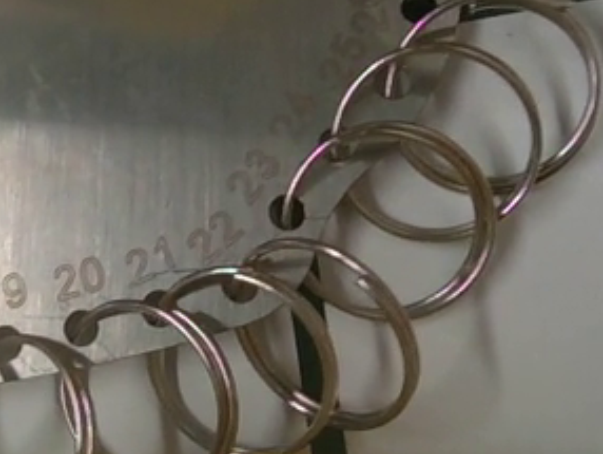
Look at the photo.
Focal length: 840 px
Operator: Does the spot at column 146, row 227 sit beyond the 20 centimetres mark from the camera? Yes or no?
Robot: no
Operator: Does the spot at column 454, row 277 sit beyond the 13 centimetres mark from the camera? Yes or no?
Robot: no
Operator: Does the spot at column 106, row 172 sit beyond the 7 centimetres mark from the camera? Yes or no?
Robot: yes
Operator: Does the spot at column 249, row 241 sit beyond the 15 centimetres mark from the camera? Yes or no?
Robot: no
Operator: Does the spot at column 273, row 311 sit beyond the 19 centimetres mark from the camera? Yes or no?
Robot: no
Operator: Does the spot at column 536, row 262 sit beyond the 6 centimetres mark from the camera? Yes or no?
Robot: yes
